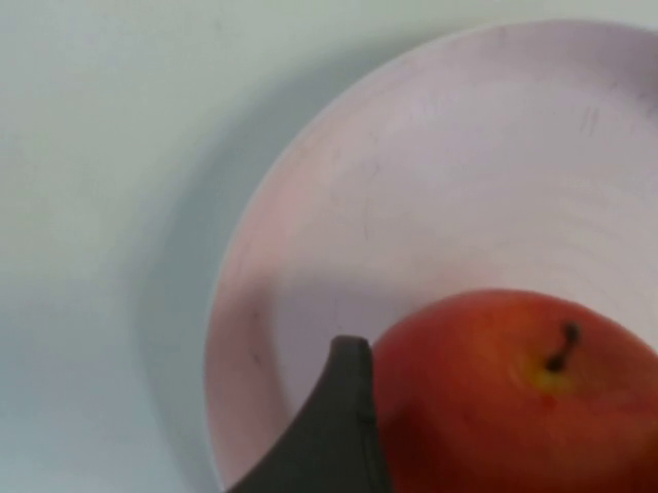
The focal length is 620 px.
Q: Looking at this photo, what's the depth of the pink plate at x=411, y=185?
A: Roughly 18.0 centimetres.
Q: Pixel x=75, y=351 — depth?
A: Roughly 19.3 centimetres.
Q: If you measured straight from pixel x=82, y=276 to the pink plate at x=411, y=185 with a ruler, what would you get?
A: Roughly 10.3 centimetres.
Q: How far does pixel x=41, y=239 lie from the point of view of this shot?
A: Roughly 18.9 centimetres.
